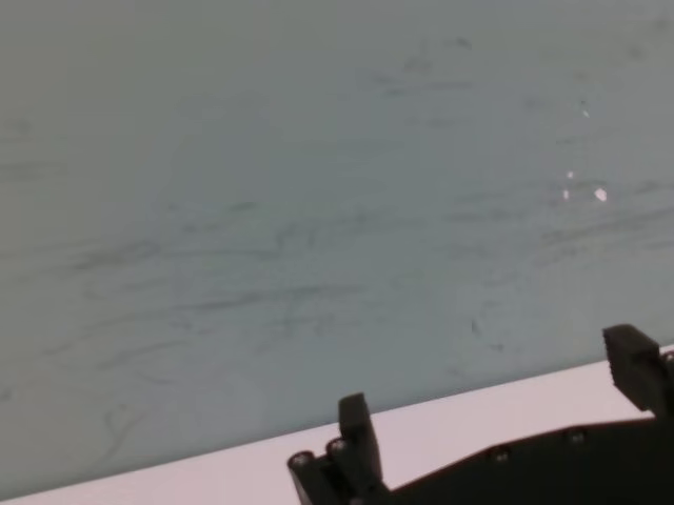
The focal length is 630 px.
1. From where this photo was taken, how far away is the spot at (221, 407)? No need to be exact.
Estimated at 0.44 m.
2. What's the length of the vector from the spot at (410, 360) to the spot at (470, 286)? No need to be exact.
It comes to 0.07 m.
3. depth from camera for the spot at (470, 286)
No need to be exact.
Around 0.45 m.
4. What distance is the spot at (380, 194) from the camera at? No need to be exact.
The spot at (380, 194) sits about 0.42 m away.
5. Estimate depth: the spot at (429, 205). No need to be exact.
The spot at (429, 205) sits about 0.43 m away.
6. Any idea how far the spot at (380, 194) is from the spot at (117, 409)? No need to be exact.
Around 0.23 m, point to point.
